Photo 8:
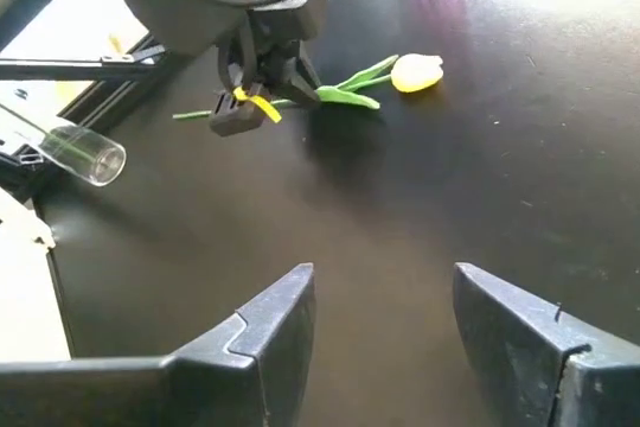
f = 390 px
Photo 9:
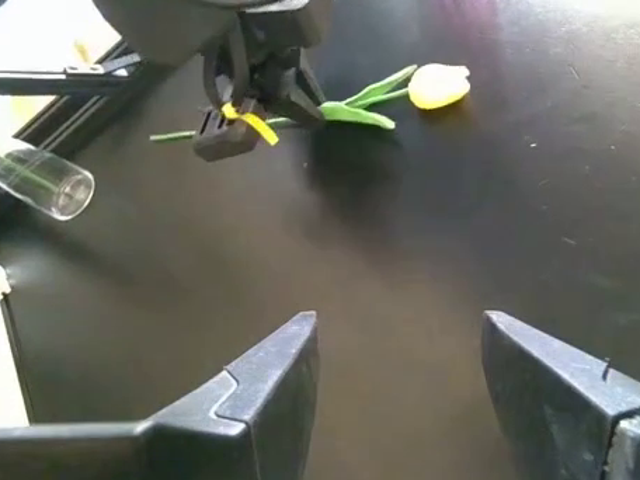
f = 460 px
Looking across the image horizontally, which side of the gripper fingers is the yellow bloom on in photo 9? right
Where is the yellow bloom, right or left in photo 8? right
